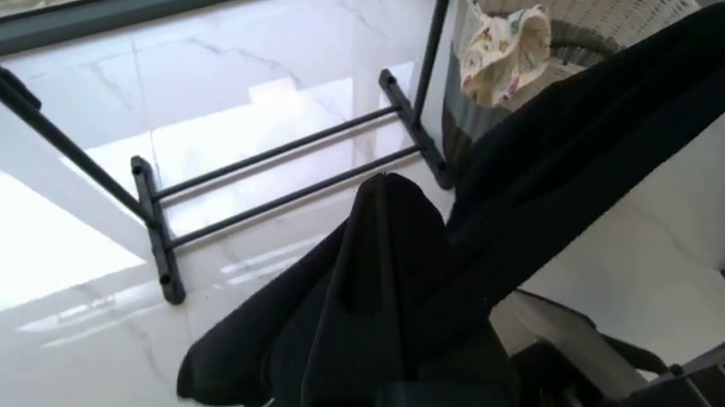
Of the spot at pixel column 196, row 46 and the spot at pixel column 665, row 221, the one in front from the camera's view is the spot at pixel column 665, row 221.
